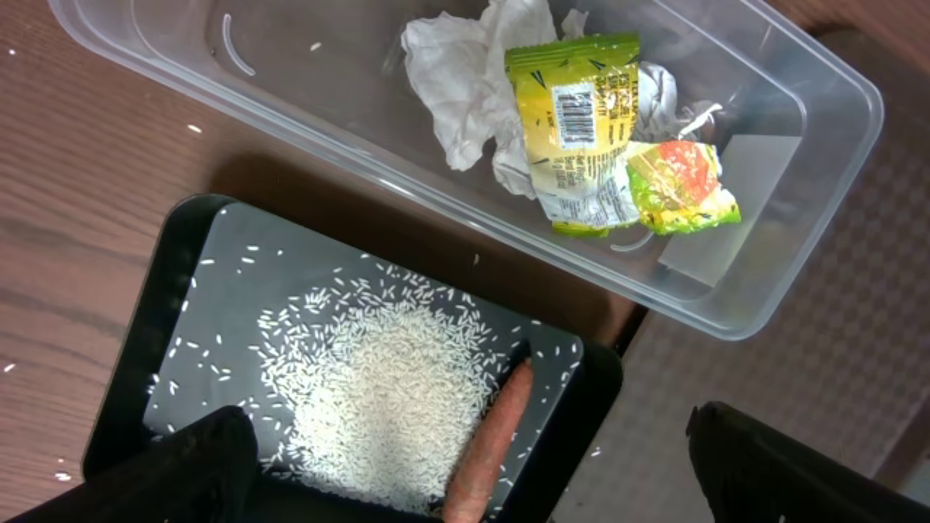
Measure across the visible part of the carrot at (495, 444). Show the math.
Physical size ≈ 2.3 cm
Edge pixels: (474, 436), (507, 449)
Size in the image = √((507 - 474)² + (449 - 436)²) = 35 px
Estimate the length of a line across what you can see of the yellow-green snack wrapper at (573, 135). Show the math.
Physical size ≈ 5.0 cm
Edge pixels: (525, 135), (631, 135)
Size in the image = 631 - 525 = 106 px
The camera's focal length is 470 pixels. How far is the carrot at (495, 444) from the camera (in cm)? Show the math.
Distance from the camera = focal length × physical size / size in the image = 470 × 2.3 / 35 = 30.9 cm
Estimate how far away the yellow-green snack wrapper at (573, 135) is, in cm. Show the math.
Distance from the camera = focal length × physical size / size in the image = 470 × 5.0 / 106 = 22.2 cm
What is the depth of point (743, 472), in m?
0.077
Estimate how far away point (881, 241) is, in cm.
34.6
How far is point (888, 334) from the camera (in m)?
0.368
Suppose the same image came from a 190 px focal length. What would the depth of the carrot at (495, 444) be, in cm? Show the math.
Distance from the camera = focal length × physical size / size in the image = 190 × 2.3 / 35 = 12.5 cm
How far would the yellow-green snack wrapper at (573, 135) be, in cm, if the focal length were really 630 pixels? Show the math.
Distance from the camera = focal length × physical size / size in the image = 630 × 5.0 / 106 = 29.7 cm
